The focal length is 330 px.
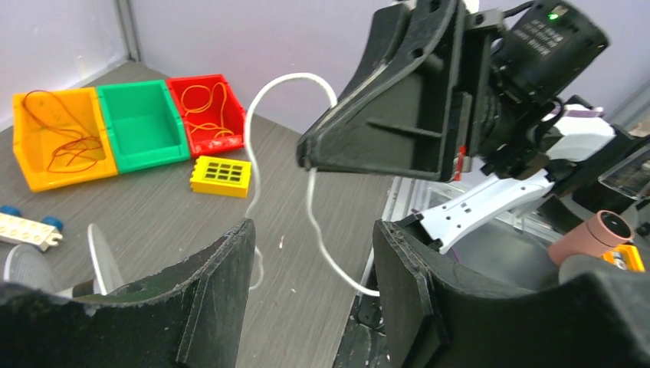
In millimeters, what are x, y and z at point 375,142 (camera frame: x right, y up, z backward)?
(25, 21, -163)

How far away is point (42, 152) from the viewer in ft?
1.90

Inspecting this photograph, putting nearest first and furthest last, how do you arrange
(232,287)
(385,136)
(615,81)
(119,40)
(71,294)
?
(232,287) → (385,136) → (71,294) → (615,81) → (119,40)

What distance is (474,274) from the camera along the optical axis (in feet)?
0.28

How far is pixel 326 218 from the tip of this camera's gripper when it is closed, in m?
0.49

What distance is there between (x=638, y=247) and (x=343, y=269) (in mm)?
782

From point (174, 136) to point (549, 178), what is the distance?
653 millimetres

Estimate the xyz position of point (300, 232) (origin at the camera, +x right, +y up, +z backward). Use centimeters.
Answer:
(-4.4, -8.7, -60.5)

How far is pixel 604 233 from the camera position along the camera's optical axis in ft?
1.91

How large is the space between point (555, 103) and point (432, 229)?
0.25 m

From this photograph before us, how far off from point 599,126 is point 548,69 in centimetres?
26.2

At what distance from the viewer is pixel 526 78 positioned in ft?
0.73

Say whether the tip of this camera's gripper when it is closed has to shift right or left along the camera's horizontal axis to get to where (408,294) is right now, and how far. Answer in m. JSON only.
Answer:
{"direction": "right", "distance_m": 0.026}

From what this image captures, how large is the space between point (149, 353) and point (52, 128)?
742mm

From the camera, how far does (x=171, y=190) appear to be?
0.60 m

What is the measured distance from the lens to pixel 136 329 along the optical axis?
5.0cm

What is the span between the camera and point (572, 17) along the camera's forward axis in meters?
0.20

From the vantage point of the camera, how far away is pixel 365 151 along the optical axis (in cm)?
15.9

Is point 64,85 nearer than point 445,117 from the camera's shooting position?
No

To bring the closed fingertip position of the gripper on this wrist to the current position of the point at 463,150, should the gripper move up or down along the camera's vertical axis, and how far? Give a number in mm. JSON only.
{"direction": "up", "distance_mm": 37}

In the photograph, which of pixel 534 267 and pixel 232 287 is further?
pixel 534 267

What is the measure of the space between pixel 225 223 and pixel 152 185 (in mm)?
153

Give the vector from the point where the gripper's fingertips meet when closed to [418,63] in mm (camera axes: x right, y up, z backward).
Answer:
(50, 79, -15)

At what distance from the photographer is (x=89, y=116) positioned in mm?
616

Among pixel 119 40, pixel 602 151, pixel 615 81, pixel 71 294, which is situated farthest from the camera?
pixel 119 40

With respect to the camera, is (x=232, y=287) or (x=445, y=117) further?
(x=445, y=117)

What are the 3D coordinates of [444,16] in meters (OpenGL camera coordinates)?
(0.061, 0.085, -0.166)
